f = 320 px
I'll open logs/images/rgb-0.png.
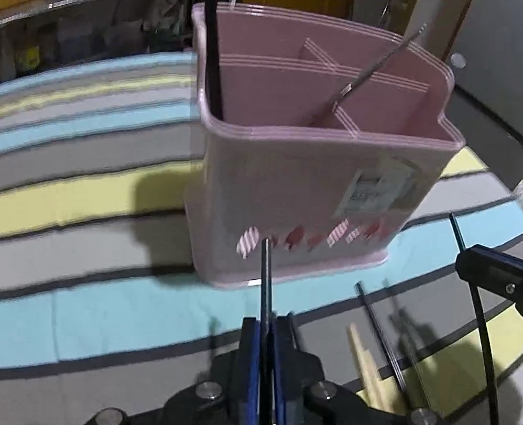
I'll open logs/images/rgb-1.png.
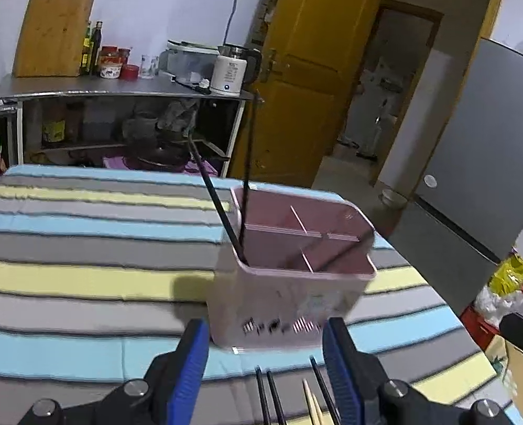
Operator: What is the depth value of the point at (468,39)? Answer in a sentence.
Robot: I'd say 217.1 centimetres.
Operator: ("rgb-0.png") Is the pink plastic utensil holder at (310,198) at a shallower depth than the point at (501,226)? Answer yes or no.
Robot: Yes.
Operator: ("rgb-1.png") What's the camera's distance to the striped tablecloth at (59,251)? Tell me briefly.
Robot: About 34.2 centimetres from the camera.
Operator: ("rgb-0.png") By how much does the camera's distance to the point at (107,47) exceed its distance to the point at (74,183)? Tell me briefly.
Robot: Approximately 96.5 centimetres.
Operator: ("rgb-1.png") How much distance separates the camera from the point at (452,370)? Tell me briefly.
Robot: Approximately 34.2 centimetres.
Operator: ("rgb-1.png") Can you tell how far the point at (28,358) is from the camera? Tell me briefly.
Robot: Roughly 21.6 centimetres.
